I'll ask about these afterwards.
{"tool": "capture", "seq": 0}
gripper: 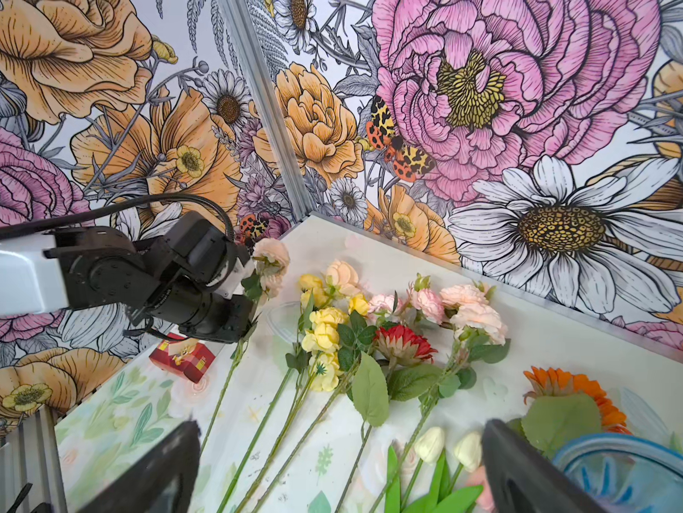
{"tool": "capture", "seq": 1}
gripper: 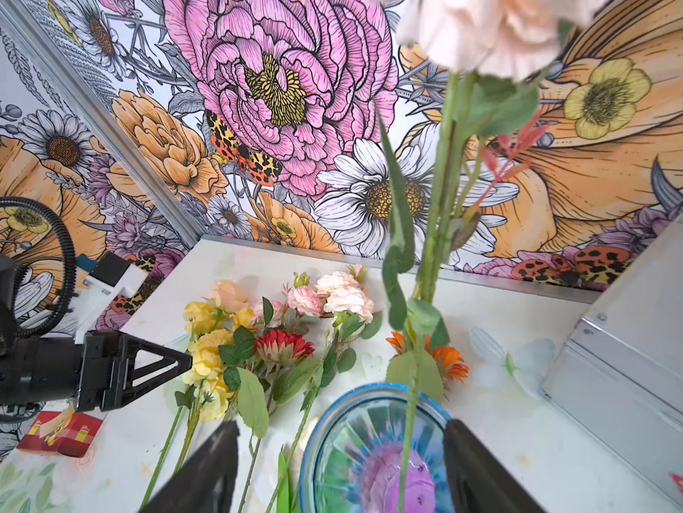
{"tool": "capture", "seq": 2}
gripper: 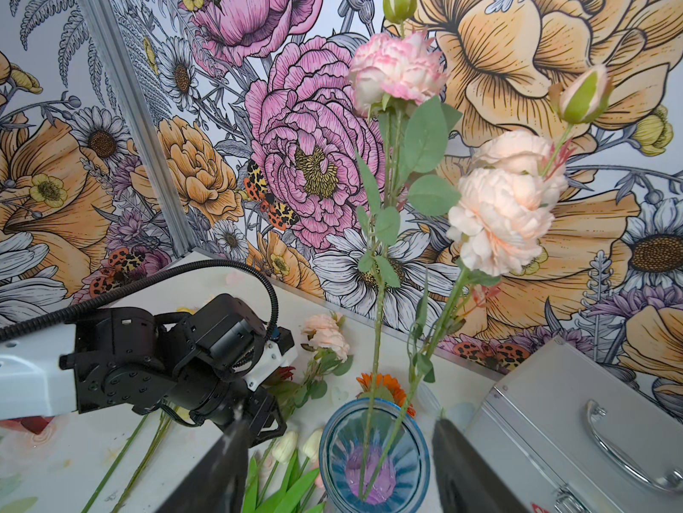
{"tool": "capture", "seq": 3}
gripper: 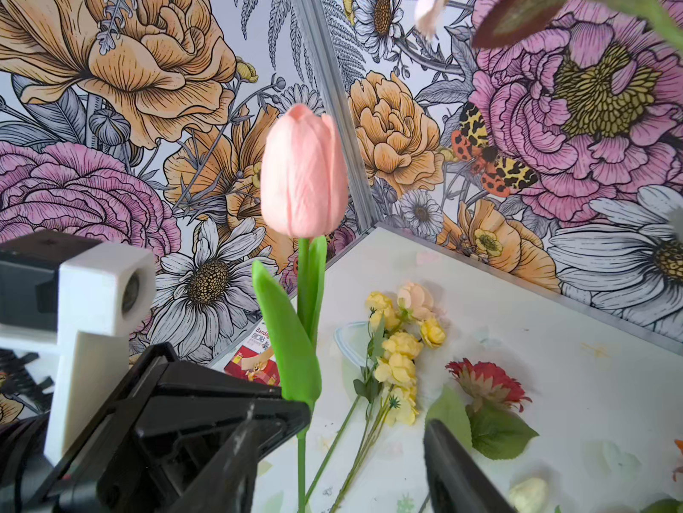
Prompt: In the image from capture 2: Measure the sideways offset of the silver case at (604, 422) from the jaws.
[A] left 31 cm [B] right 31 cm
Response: B

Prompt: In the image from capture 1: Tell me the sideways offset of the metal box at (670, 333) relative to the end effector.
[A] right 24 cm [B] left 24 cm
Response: A

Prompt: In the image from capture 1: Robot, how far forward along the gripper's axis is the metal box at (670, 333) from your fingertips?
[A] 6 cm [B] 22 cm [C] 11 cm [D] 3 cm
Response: C

